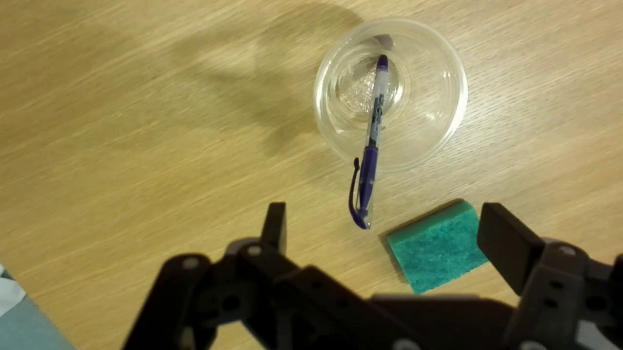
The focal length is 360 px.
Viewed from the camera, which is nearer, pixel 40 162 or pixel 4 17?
pixel 4 17

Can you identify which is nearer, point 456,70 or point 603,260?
point 456,70

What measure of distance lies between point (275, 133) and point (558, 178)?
26.4 centimetres

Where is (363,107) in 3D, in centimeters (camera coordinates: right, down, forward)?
(4.0, -5.6, 29.0)

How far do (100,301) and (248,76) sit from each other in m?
0.253

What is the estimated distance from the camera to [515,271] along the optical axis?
131 mm

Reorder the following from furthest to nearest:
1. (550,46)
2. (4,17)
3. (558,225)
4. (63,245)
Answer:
(558,225), (63,245), (550,46), (4,17)

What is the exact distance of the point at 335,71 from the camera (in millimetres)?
275

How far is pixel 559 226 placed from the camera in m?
0.350

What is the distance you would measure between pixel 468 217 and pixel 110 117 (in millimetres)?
312

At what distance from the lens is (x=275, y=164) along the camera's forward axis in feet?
0.994

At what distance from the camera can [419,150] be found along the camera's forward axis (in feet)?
1.016

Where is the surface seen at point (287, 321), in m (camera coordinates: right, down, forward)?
(-0.007, 0.039, 0.096)

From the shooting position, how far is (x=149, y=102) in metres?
0.280

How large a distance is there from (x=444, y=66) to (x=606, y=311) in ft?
0.688

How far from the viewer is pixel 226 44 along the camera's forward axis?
0.269m

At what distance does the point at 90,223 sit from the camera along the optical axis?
30.9 centimetres
